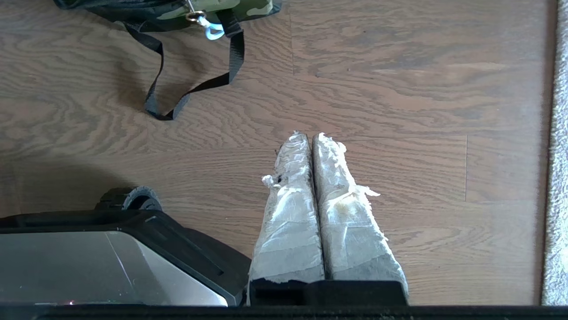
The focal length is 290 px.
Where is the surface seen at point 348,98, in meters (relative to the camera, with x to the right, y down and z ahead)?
(0.118, -0.119, 0.538)

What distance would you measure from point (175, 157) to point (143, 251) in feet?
0.902

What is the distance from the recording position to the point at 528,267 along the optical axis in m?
0.571

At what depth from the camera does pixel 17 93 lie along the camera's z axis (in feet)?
1.930

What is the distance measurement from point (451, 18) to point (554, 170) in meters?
0.344

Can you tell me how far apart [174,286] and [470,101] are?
1.874 ft

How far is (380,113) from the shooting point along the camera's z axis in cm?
53.7

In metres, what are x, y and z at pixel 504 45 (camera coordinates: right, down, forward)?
(0.392, -0.209, 0.504)

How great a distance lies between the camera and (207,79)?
55.3 centimetres

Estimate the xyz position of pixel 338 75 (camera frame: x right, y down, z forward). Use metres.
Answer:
(0.099, -0.161, 0.534)

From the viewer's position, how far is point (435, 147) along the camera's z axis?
537 mm

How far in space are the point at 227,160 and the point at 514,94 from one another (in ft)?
1.800

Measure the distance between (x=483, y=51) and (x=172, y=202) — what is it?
0.663 m

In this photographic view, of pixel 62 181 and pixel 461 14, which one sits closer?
pixel 461 14

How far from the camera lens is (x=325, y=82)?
53.7 centimetres

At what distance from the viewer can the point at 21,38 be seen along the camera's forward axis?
0.571 metres

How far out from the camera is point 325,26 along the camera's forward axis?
0.523 metres

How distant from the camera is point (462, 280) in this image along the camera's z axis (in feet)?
1.893

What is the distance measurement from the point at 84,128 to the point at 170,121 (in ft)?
0.614
